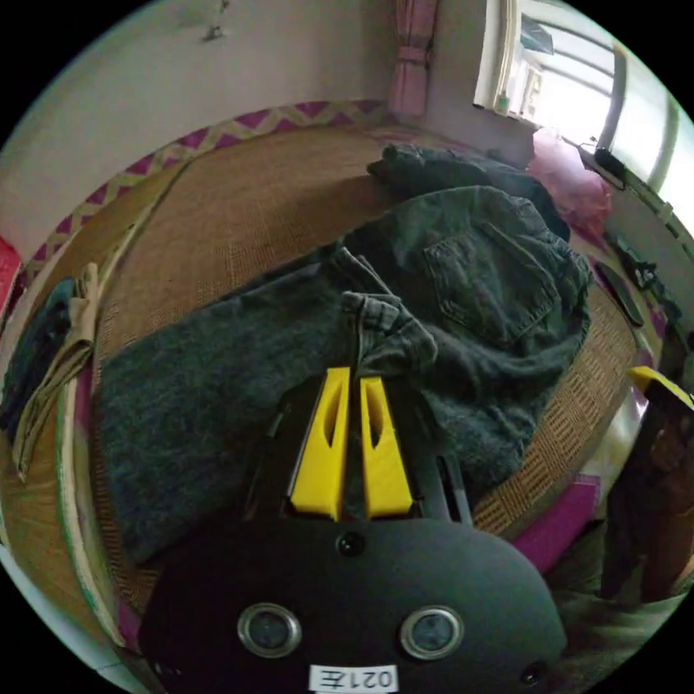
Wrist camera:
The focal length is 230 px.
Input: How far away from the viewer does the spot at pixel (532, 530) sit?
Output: 11.4 cm
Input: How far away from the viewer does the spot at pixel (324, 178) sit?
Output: 45.1 cm
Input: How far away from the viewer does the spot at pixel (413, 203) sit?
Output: 24.8 cm
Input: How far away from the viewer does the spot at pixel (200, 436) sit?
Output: 15.7 cm
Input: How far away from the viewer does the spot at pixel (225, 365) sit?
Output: 18.9 cm
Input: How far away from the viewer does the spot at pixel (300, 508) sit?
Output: 5.7 cm
